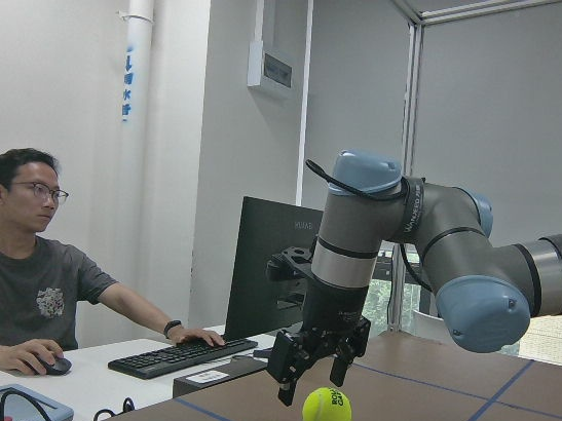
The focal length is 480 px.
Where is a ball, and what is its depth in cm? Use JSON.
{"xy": [328, 412], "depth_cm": 65.1}
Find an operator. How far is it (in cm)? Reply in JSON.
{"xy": [42, 278], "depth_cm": 145.0}
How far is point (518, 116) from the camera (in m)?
2.46
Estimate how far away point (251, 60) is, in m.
2.61
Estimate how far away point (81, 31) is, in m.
2.32
